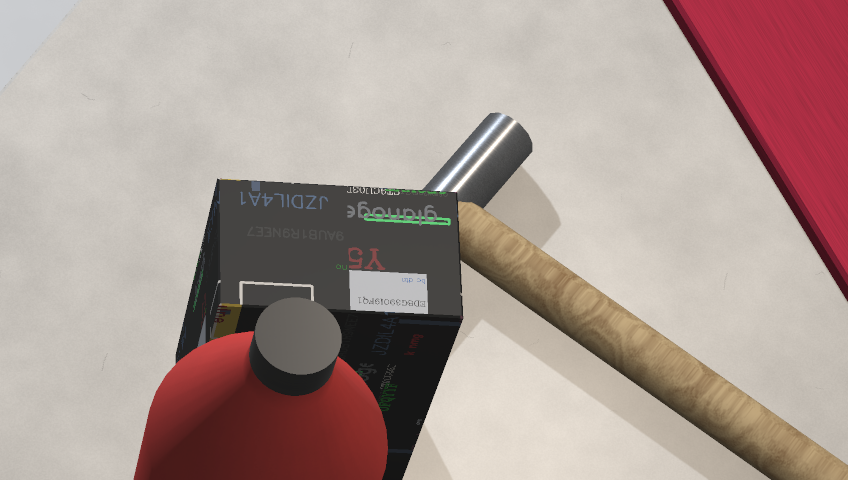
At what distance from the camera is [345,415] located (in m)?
1.237

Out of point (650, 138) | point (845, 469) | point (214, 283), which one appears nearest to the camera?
point (214, 283)

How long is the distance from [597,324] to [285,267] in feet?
0.698

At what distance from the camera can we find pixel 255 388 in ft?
3.984

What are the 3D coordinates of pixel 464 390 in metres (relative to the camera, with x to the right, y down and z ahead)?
(0.018, 0.067, 1.560)

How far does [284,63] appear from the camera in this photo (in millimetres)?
1630

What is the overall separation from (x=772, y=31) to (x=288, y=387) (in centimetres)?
53.6

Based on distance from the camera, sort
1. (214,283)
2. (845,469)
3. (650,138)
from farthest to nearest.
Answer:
1. (650,138)
2. (845,469)
3. (214,283)

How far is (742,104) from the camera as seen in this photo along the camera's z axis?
1649 mm

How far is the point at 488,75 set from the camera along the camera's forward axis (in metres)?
1.647

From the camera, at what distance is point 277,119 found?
5.296 feet

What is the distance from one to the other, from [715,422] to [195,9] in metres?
0.313

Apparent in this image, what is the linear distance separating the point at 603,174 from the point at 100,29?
0.795 feet

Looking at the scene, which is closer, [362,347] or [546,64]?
[362,347]

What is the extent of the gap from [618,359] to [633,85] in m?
0.159

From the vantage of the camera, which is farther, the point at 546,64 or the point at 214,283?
the point at 546,64

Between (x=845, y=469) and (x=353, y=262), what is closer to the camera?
(x=353, y=262)

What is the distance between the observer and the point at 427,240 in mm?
1415

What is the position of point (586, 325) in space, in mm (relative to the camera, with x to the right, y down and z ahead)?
(72, 38, 1563)

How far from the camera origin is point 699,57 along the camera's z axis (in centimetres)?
166.8

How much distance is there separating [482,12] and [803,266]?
195mm

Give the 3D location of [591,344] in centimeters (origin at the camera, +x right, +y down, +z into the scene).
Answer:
(7.5, 4.7, 156.6)

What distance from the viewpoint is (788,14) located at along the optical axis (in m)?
1.679
